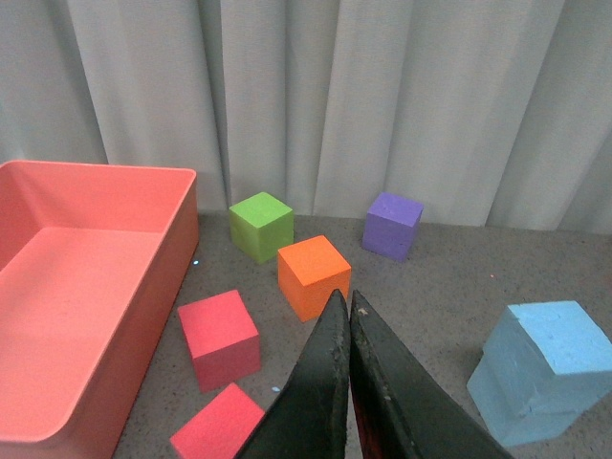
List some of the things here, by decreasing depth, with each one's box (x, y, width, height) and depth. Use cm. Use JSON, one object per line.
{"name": "pink plastic bin", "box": [0, 162, 198, 297], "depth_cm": 49.3}
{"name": "purple cube", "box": [362, 192, 62, 69], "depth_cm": 49.2}
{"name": "gray curtain", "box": [0, 0, 612, 233], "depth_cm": 48.1}
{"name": "green cube", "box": [230, 192, 64, 72], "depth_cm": 47.2}
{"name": "orange cube", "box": [278, 235, 73, 86], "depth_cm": 40.6}
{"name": "red cube", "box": [178, 290, 83, 103], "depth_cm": 33.3}
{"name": "red cube", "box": [170, 383, 94, 76], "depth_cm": 27.0}
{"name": "light blue cube", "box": [468, 301, 144, 146], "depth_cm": 26.3}

